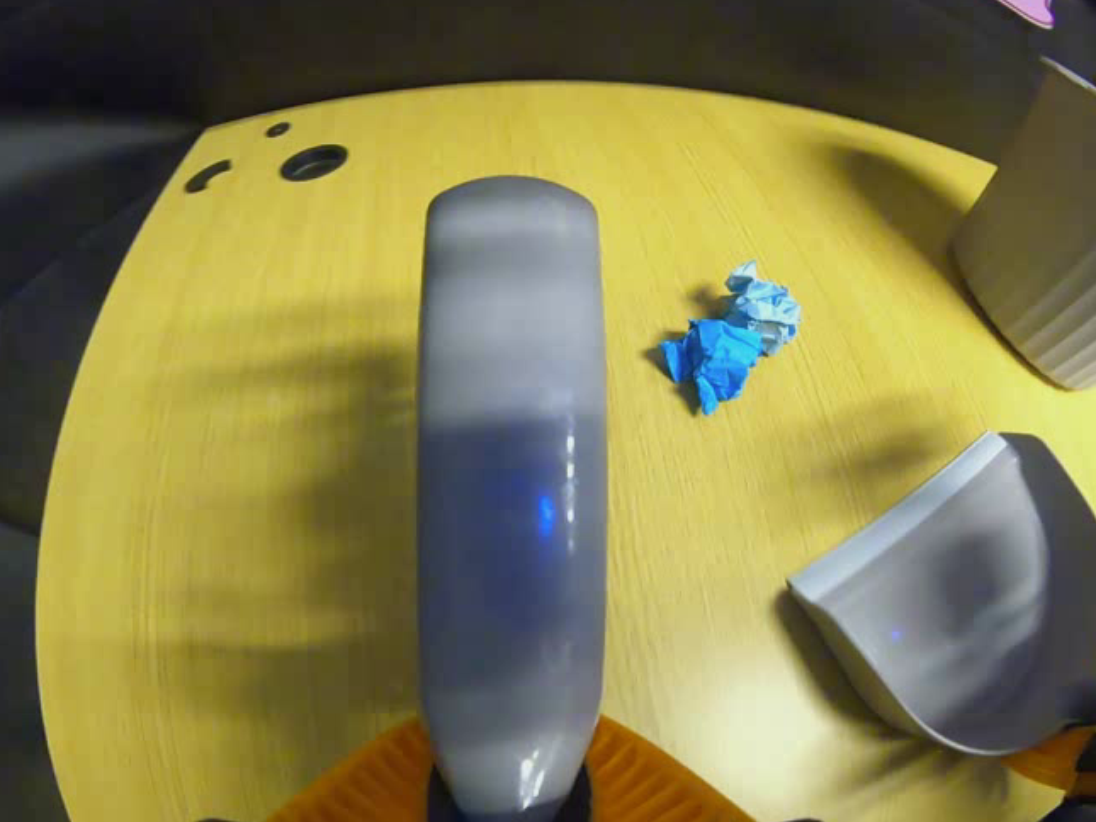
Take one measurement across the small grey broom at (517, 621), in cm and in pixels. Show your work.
Actual span ≈ 3.7 cm
Edges: (418, 621), (604, 621)
Span in pixels = 604 - 418 = 186 px
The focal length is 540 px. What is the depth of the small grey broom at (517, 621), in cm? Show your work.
Distance = focal length × actual span / span in pixels = 540 × 3.7 / 186 = 10.7 cm
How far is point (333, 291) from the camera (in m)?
0.284
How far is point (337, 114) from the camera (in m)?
0.376
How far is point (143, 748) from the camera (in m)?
0.182
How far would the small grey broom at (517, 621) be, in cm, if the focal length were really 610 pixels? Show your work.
Distance = focal length × actual span / span in pixels = 610 × 3.7 / 186 = 12.1 cm
